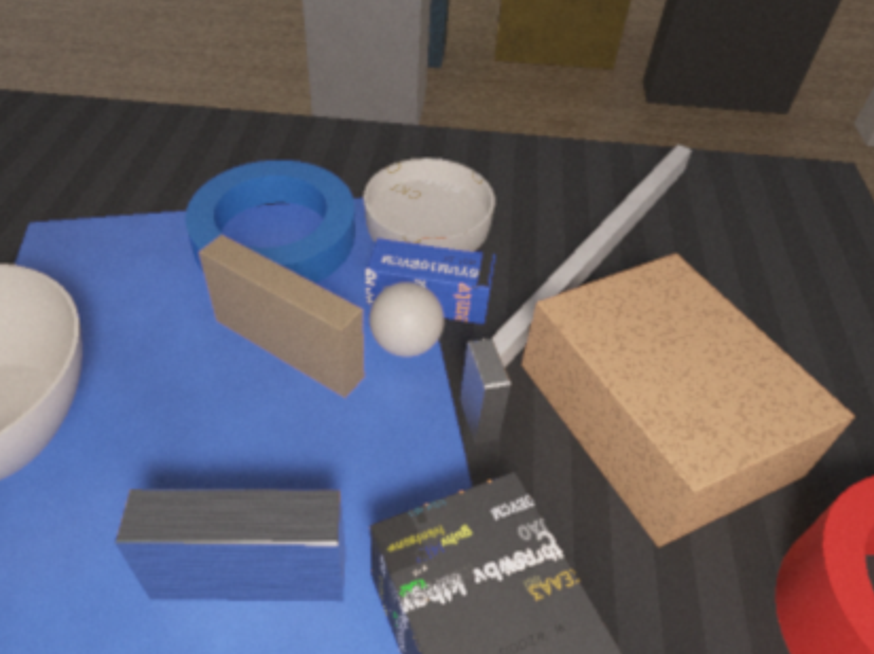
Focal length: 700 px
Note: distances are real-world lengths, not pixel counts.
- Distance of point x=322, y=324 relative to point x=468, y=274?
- 11cm
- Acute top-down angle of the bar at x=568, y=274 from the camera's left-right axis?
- 53°
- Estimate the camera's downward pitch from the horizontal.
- 48°
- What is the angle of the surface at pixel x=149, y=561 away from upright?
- 0°
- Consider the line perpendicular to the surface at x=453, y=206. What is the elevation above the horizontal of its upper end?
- 90°
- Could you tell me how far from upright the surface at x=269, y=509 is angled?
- 90°
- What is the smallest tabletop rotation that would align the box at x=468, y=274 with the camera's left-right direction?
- 10°
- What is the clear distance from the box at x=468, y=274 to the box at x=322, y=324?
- 5cm
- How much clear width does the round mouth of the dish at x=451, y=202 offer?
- 9cm
